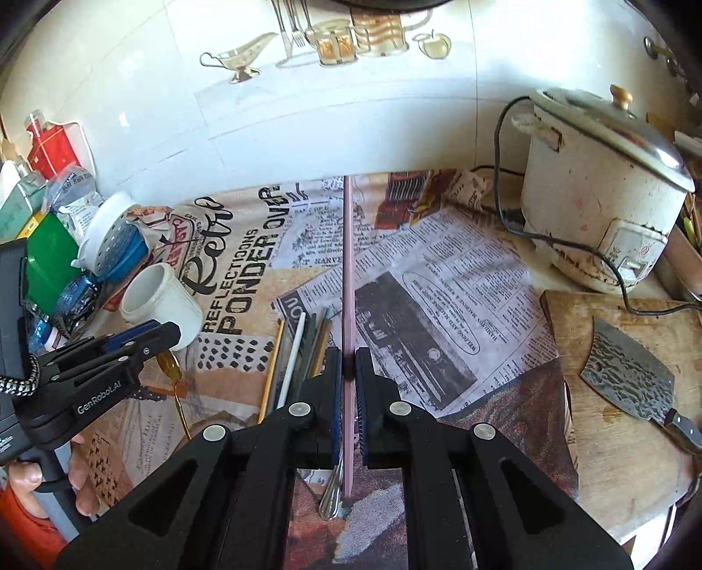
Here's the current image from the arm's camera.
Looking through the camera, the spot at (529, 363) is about 223 millimeters away.
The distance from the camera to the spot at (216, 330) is 330 millimeters.
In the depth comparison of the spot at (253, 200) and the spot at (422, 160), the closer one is the spot at (422, 160).
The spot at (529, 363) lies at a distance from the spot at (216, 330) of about 374 millimeters.
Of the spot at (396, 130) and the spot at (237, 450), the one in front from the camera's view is the spot at (237, 450).
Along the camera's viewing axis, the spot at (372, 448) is 67 millimeters out.
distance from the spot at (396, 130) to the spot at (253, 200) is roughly 275 millimeters
